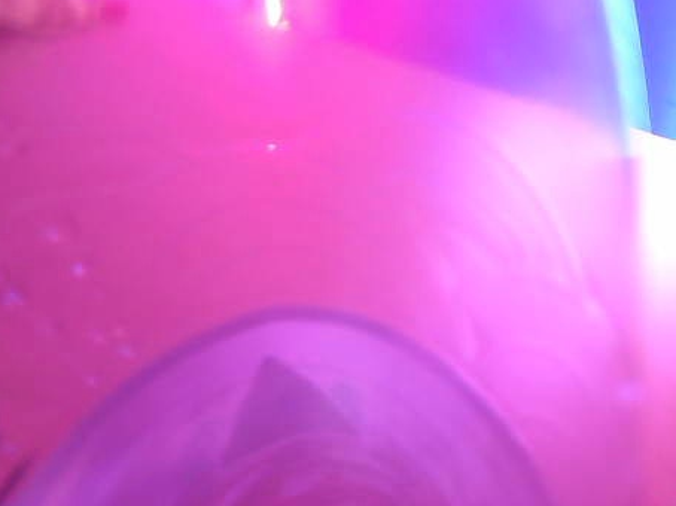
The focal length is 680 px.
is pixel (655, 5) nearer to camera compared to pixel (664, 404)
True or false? False.
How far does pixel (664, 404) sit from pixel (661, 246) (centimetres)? About 14.1 cm.
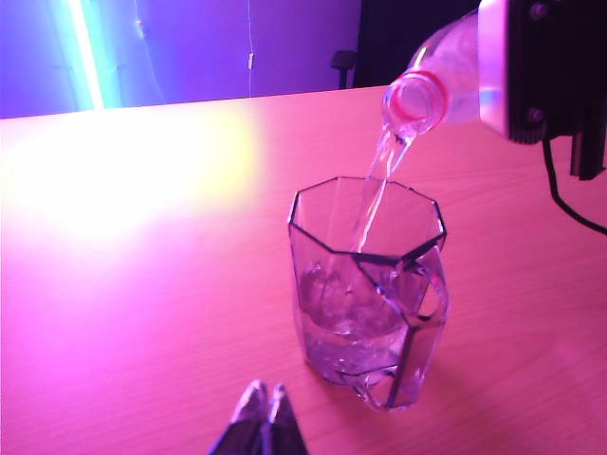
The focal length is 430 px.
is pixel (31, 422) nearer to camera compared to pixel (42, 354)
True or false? True.
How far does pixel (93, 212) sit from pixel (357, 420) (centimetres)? About 30.8 cm.
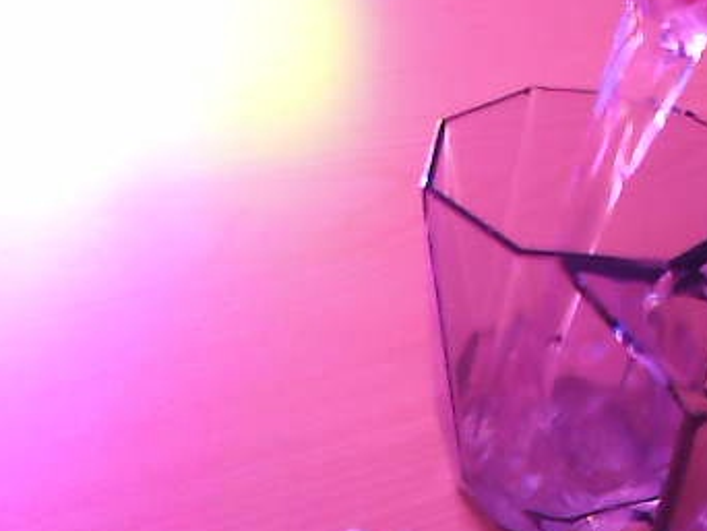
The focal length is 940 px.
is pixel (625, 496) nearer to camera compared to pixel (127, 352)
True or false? True.
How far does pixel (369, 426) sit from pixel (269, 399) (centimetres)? About 3.4 cm.
